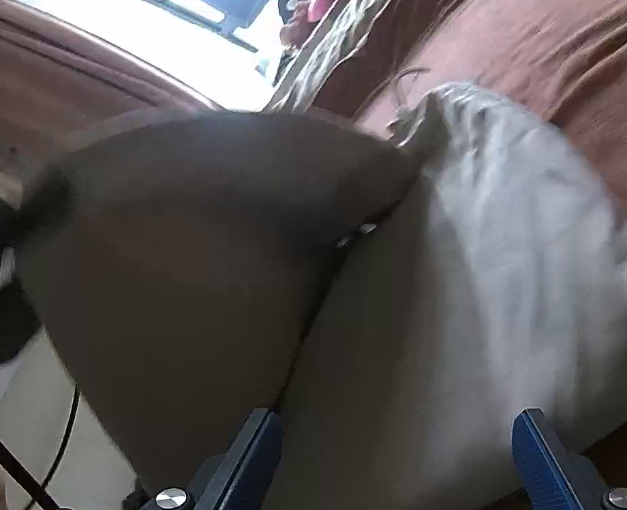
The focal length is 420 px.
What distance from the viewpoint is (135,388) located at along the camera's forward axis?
0.179 m

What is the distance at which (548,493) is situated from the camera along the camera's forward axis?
2.81 inches

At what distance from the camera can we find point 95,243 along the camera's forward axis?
166mm

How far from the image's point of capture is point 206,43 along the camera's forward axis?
78.36 inches

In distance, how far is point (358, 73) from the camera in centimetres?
85.6

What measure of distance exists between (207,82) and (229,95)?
0.137 meters

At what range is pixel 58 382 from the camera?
1264 mm

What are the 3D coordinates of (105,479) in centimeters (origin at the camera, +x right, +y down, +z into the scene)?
(-67.6, 64.3, 107.5)

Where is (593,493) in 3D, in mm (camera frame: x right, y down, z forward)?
(53, 46, 60)

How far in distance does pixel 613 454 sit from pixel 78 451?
1434 millimetres

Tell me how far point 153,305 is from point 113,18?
2.461 meters

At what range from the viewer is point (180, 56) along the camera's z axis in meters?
1.995

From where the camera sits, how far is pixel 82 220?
16.3 centimetres

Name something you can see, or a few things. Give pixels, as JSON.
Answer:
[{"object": "pale garment", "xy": [470, 324]}]

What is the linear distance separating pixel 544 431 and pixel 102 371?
173 mm

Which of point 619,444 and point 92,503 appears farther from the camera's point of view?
point 92,503

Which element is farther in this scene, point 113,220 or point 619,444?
point 113,220
